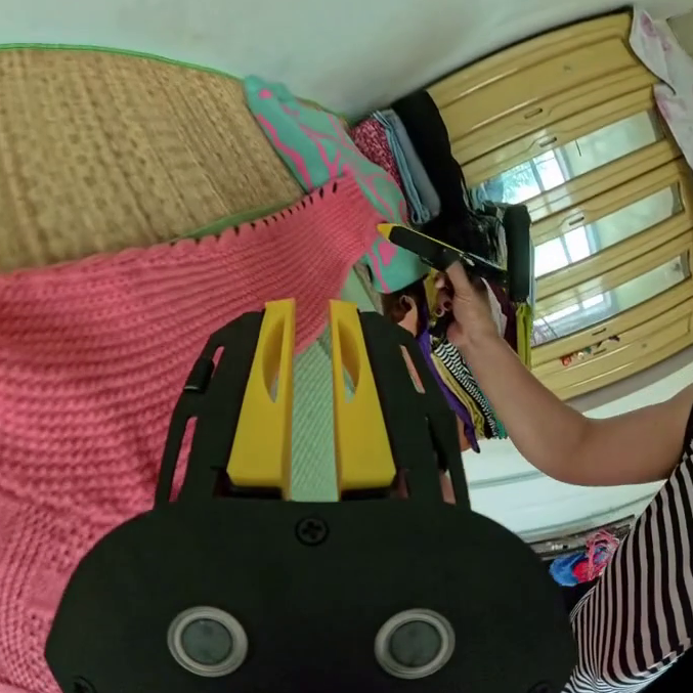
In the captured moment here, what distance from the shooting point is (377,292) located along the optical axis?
541 mm

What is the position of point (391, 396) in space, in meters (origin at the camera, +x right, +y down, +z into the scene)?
(0.014, 0.015, 0.086)

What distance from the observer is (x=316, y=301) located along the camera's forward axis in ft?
1.113

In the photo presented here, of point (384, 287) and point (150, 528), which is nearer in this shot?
point (150, 528)

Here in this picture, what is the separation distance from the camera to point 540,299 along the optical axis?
1.364 metres

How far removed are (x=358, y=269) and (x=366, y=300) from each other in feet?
0.184

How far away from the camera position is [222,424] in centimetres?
7.2

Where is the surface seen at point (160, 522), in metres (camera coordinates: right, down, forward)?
(-0.037, 0.038, 0.046)

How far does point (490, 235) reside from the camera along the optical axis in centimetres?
73.3

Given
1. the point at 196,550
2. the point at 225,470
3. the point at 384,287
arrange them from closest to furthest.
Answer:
the point at 196,550 → the point at 225,470 → the point at 384,287

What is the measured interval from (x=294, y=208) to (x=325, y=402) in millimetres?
240

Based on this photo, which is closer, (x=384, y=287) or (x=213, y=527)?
(x=213, y=527)

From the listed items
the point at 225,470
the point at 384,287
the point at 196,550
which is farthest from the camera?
the point at 384,287

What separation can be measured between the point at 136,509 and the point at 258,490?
131 millimetres

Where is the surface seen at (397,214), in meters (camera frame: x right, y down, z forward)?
(0.107, -0.258, 0.533)

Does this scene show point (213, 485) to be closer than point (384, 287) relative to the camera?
Yes

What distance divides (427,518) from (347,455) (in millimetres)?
26

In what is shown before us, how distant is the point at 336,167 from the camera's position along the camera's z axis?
0.393 metres

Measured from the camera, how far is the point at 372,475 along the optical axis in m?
0.068

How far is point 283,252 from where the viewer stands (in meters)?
0.300

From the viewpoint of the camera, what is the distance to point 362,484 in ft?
0.221
